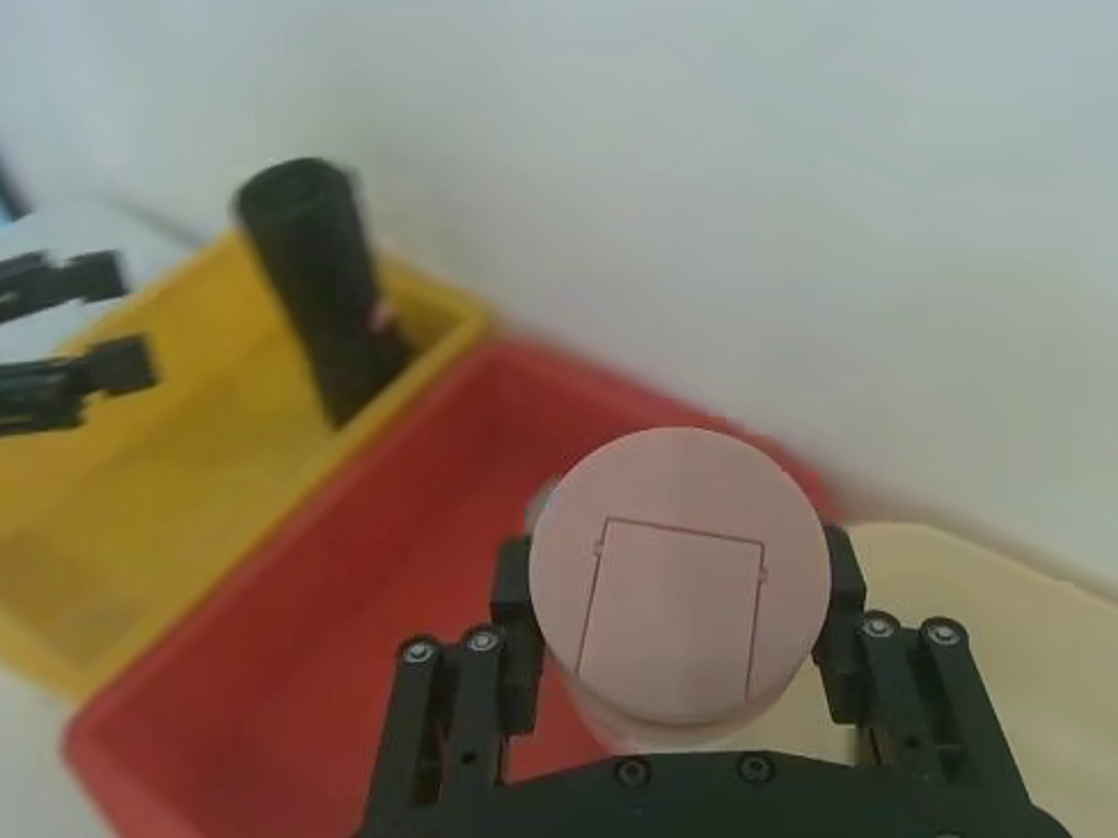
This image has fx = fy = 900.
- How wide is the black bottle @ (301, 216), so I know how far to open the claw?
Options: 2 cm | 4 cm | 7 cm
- 4 cm
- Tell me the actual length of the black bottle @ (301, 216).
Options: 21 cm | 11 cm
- 11 cm
